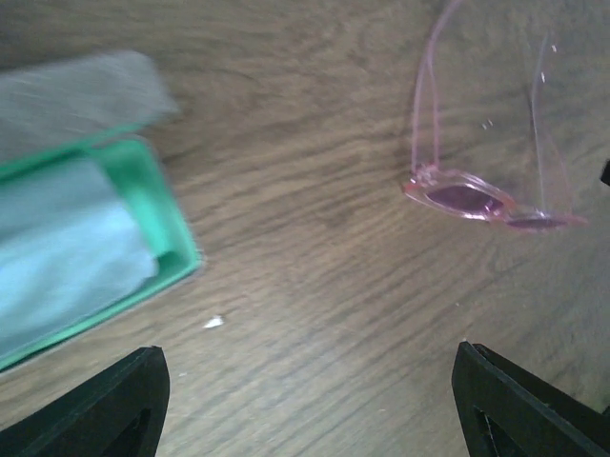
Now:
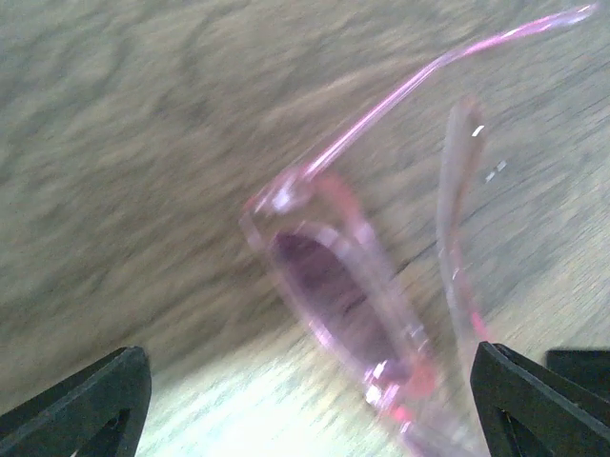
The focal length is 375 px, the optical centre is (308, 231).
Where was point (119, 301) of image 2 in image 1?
[324, 135]
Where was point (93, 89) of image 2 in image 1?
[326, 43]
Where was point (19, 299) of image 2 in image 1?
[291, 122]
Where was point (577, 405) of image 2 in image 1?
on the gripper
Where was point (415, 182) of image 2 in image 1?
[446, 119]
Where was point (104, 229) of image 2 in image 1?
[323, 102]
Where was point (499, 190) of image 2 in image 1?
[487, 136]
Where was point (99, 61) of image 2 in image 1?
[329, 32]
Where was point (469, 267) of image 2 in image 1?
[470, 172]
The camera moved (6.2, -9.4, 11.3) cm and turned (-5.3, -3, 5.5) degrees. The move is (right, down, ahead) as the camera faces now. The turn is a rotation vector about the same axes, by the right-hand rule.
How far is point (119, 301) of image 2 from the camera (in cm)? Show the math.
Match in image 1: (324, 135)
Lens distortion: small
With the camera's turn undone = (324, 135) rotated by (5.3, 3, -5.5) degrees = (333, 95)
Parallax in x = 333 − 119 = 214 px
Pixels from centre = 333 − 308 = 25 px
Depth = (focal length × move right − pixels from centre × move ahead) / parallax = (375 × 6.2 − 25 × 11.3) / 214 = (2325 − 282.5) / 214 = 2042.5 / 214 = 9.5 cm
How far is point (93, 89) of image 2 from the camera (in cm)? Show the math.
Match in image 1: (326, 43)
Lens distortion: small
With the camera's turn undone = (326, 43) rotated by (5.3, 3, -5.5) degrees = (326, -5)
Parallax in x = 326 − 93 = 233 px
Pixels from centre = 326 − 308 = 18 px
Depth = (focal length × move right − pixels from centre × move ahead) / parallax = (375 × 6.2 − 18 × 11.3) / 233 = (2325 − 203.4) / 233 = 2121.6 / 233 = 9.1 cm
